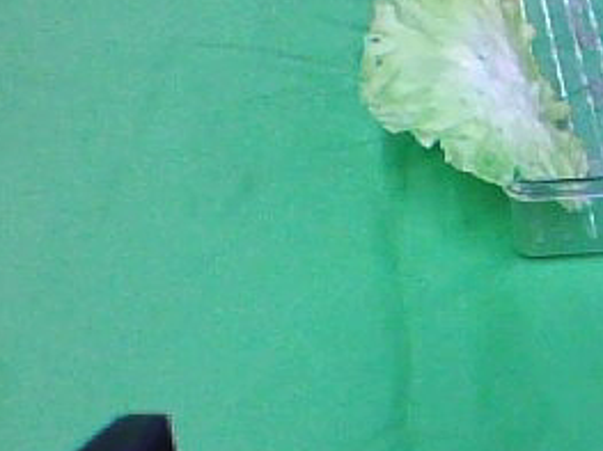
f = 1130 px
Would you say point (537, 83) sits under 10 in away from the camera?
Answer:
No
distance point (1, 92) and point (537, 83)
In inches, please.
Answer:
The segment joining point (1, 92) and point (537, 83) has a length of 9.6 in.
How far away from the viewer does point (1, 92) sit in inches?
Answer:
Relative to the camera, point (1, 92) sits at a depth of 21.1 in.
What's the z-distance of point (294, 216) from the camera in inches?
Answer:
Looking through the camera, point (294, 216) is about 18.5 in away.
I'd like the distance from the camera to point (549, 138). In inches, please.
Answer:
Measured from the camera, point (549, 138) is 17.0 in away.
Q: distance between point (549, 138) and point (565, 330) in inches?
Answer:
distance from point (549, 138) to point (565, 330) is roughly 3.0 in
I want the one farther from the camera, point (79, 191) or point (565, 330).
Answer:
Between point (79, 191) and point (565, 330), the more distant from the lens is point (79, 191).
